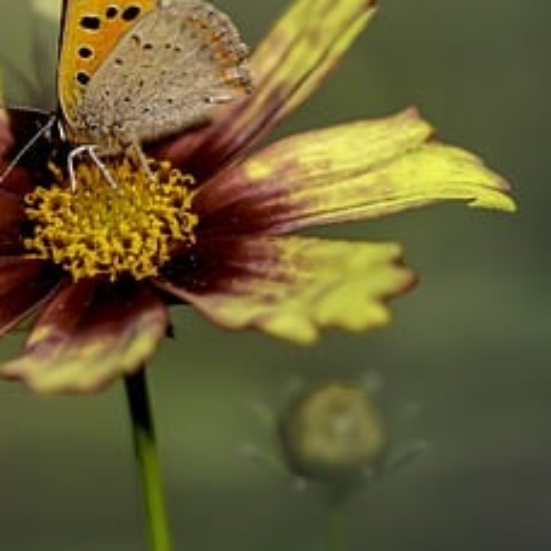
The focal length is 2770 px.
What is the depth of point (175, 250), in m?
0.177
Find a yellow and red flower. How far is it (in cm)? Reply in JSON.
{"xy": [95, 216], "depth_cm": 17.8}
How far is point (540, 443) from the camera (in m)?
0.228
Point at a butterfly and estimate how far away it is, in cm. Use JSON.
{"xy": [129, 61], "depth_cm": 18.0}
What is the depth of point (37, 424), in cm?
23.3
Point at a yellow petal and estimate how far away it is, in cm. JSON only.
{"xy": [349, 177], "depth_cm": 17.8}
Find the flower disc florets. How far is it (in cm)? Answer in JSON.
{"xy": [112, 218], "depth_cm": 17.8}
